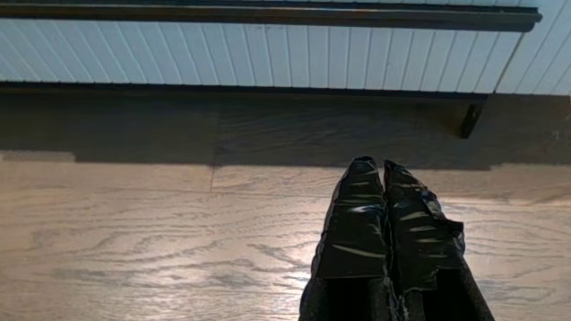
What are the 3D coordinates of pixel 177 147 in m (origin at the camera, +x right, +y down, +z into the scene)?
(-0.141, -0.016, 0.779)

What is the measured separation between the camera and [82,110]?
815 millimetres

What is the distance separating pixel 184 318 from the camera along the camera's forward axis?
690 millimetres

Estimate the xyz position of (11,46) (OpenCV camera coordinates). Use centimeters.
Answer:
(-28.3, -11.7, 63.2)

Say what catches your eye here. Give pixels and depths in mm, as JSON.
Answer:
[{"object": "long thin black bar handle", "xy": [216, 13], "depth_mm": 542}]

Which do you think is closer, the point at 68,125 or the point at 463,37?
the point at 463,37

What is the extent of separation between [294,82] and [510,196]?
1.026 feet

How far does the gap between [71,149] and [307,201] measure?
32.4cm

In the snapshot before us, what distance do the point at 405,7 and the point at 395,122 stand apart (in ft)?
0.880

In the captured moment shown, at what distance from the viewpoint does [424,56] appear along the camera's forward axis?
0.584 metres

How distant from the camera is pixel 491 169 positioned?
2.410 feet

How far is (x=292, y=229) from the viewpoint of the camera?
0.722 m

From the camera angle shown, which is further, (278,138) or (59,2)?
(278,138)

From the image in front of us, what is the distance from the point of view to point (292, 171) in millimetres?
753

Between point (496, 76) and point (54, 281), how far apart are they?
1.882 feet

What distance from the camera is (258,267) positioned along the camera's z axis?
70.7cm

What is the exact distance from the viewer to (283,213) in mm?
731
